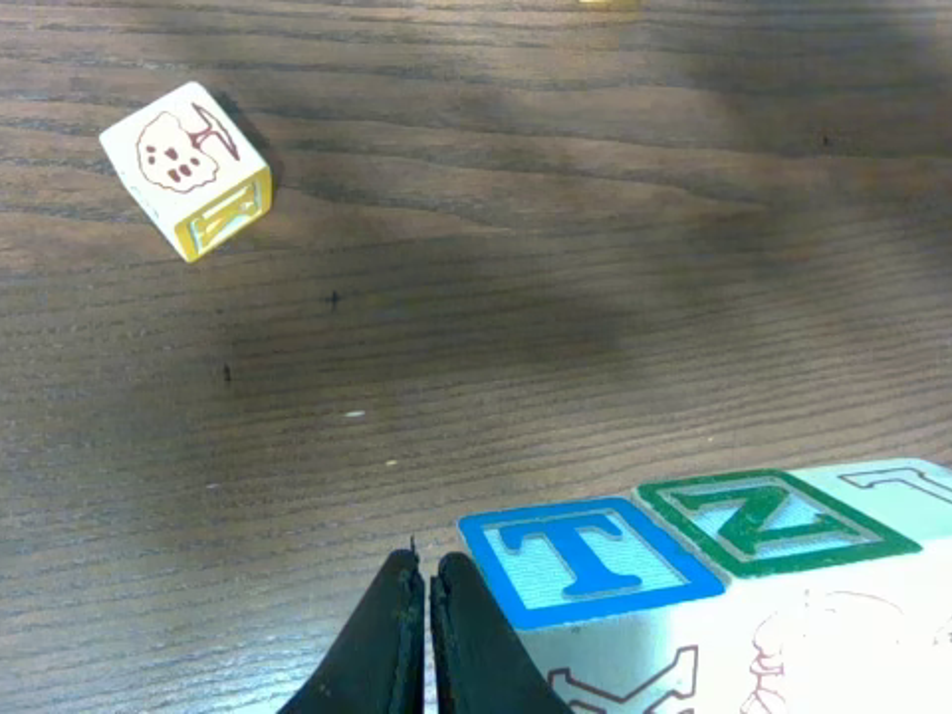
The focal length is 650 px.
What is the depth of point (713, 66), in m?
0.243
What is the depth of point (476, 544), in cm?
9.4
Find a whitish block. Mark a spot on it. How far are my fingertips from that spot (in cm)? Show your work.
Where the fingertips would meet: at (426, 585), depth: about 9.5 cm
Whitish block: at (193, 169), depth: about 16.3 cm
Ahead = object depth - fingertip depth = 16.3 - 9.5 = 6.8 cm
Right of the fingertips: about -6.0 cm
Down from the fingertips: about -8.1 cm
Straight-line distance = sqrt(ahead^2 + right^2 + down^2) = sqrt(6.8^2 + (-6.0)^2 + (-8.1)^2) = 12.2 cm
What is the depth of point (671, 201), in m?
0.227
